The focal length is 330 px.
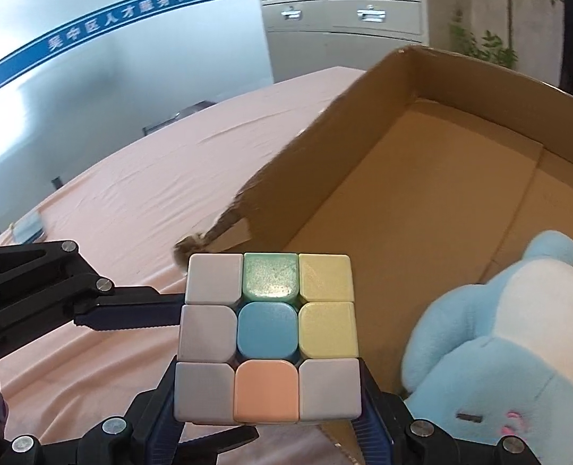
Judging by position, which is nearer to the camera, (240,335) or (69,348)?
(240,335)

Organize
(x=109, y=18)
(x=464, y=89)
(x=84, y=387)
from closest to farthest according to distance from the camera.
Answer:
(x=84, y=387), (x=464, y=89), (x=109, y=18)

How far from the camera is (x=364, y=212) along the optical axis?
30.0 cm

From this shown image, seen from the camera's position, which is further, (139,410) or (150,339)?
(150,339)

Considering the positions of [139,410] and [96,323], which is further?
[96,323]

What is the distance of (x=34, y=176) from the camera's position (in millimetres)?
1108

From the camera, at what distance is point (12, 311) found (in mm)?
84

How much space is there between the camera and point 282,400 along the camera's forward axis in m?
0.080

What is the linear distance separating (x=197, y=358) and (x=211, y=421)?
1.9 centimetres

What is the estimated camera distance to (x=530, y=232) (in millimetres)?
226

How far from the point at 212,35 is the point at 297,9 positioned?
393 millimetres

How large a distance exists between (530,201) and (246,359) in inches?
11.37

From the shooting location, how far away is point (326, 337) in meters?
0.090

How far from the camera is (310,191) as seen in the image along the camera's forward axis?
30.6cm

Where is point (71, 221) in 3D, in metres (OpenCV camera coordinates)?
(-0.363, -0.030, 0.473)

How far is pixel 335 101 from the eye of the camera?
28.3cm

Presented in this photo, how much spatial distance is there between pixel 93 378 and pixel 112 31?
1.292 metres

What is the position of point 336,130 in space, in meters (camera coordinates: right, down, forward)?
(0.047, -0.097, 0.296)

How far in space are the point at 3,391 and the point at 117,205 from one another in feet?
1.086

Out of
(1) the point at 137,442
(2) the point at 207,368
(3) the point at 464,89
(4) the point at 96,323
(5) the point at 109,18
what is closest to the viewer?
(1) the point at 137,442

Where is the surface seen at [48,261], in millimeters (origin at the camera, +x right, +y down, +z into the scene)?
(-97, 9, 108)

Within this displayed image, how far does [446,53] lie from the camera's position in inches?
11.09

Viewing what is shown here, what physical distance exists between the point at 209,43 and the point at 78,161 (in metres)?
0.786
